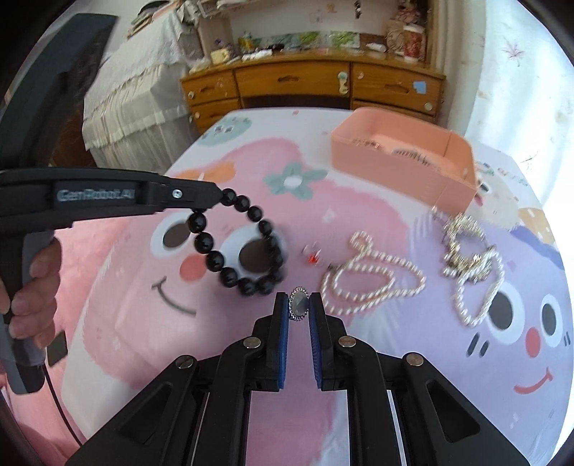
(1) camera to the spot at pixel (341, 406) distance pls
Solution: 125 millimeters
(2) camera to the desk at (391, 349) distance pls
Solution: 144 millimeters
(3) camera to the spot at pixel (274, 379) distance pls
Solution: 64 millimeters
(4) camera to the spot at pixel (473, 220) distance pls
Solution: 182 millimeters
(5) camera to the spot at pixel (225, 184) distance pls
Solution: 274 millimeters
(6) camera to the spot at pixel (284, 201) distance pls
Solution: 242 millimeters
